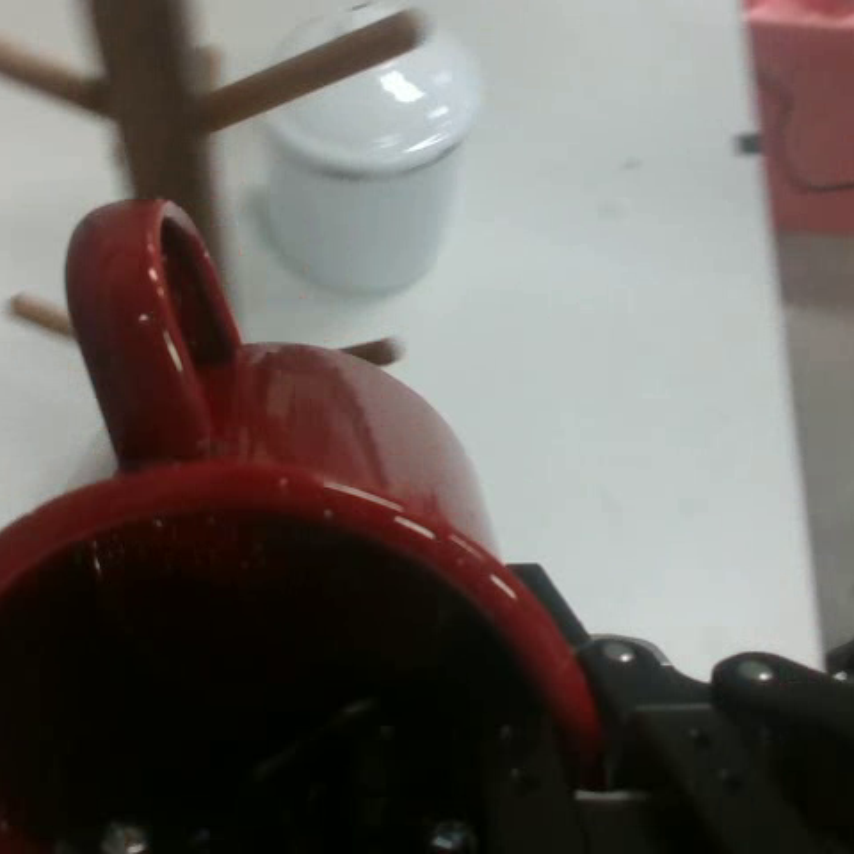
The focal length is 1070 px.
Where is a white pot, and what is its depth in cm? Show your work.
Location: (365, 152)
Endpoints: (269, 161), (458, 161)
Apparent span = 458 - 269 = 189 px
Actual span ≈ 9.3 cm
Depth = focal length · actual span / apparent span = 1070 · 9.3 / 189 = 52.7 cm
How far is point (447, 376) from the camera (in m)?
0.572
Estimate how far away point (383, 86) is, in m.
0.498
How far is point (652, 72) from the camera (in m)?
0.696
